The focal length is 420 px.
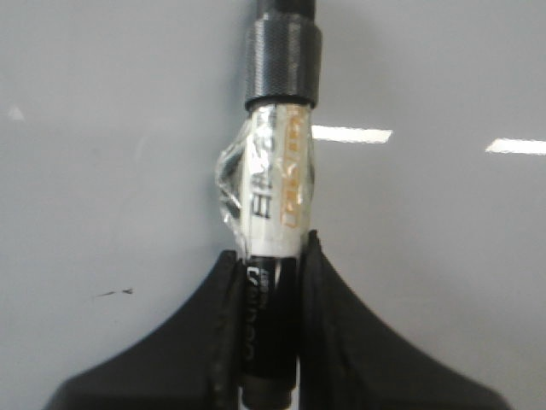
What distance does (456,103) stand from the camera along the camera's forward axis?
0.147m

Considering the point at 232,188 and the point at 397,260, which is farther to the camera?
the point at 397,260

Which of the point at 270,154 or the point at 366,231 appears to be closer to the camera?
the point at 270,154

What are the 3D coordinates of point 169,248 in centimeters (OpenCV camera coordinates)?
(-3.4, 2.0, 13.8)

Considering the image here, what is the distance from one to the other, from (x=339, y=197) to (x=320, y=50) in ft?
0.163

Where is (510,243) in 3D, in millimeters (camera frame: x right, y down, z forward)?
(85, 21, 152)

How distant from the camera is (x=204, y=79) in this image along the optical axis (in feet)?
0.447

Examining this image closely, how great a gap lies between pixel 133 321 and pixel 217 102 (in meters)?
0.077

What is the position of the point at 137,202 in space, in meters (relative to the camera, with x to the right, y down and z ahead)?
(-0.044, 0.005, 0.136)

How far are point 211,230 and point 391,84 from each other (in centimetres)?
7.9

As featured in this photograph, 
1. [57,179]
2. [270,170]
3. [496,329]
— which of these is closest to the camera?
[270,170]

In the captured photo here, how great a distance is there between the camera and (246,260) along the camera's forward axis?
113mm

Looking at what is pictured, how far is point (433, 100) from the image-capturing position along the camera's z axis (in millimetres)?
146

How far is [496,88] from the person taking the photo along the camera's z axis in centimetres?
14.8

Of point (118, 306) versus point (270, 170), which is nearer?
point (270, 170)

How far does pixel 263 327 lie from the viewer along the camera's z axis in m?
0.107

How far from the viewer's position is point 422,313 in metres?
0.150

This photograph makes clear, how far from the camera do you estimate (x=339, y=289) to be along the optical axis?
96 mm

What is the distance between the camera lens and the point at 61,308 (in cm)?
13.4

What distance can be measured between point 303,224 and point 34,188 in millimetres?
85

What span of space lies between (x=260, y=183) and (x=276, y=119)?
0.059 feet

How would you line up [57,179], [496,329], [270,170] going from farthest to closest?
[496,329]
[57,179]
[270,170]
